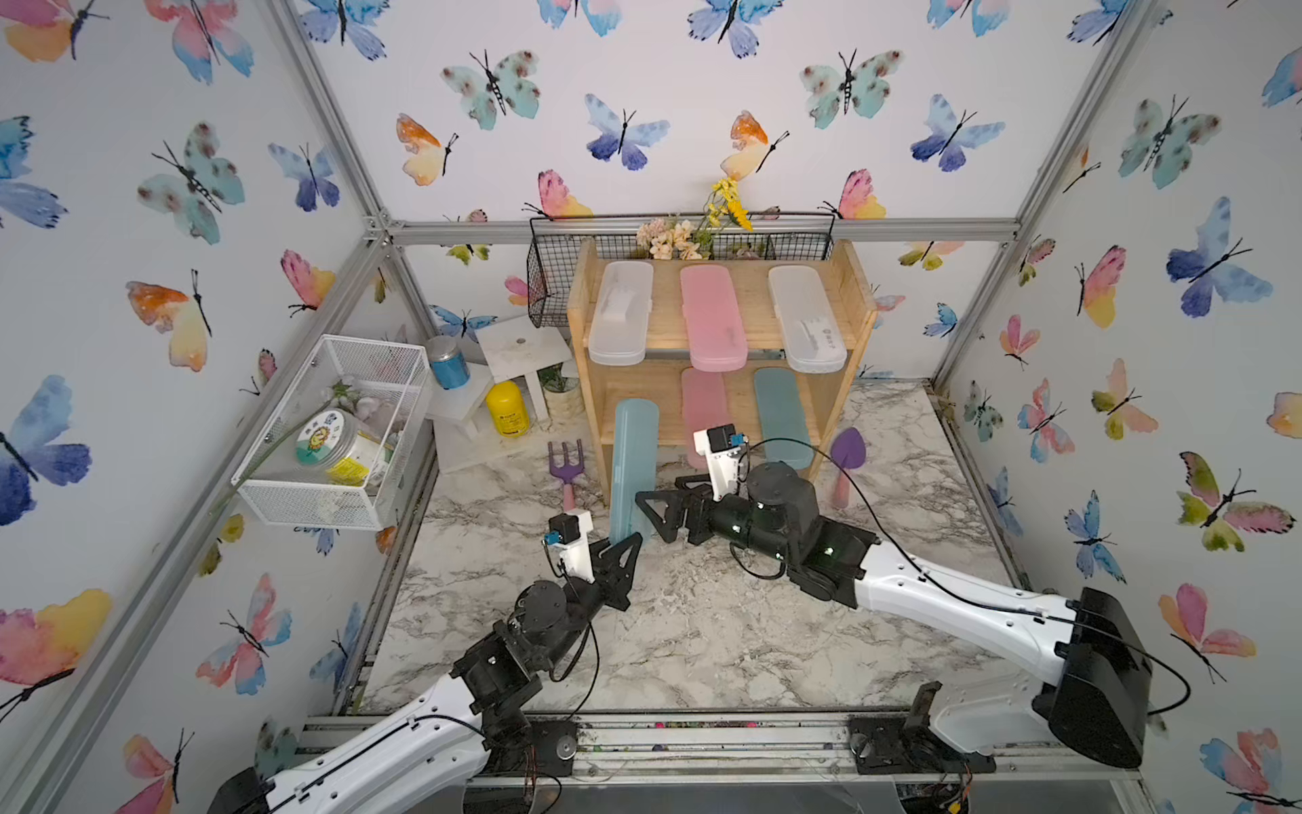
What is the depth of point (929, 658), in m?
0.839
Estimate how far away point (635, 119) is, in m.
0.839
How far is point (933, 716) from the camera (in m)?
0.637
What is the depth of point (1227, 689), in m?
0.613
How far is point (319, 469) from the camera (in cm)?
64.2
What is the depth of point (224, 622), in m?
0.650
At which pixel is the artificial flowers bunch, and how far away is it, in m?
(671, 237), 0.829 m
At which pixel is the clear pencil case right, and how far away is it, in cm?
(811, 334), 67.1 cm
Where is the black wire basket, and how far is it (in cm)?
(552, 243), 95.4 cm
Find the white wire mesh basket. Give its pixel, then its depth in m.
(342, 452), 0.637 m
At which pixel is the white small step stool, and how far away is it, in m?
(500, 403), 1.038 m
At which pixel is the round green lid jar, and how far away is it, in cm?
(332, 439), 64.0 cm
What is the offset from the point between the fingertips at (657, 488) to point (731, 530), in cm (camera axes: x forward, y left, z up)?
-8.8, -9.3, -4.1
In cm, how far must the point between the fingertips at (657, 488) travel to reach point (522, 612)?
24.1
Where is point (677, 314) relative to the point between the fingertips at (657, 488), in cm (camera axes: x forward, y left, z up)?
0.0, -2.8, 24.3
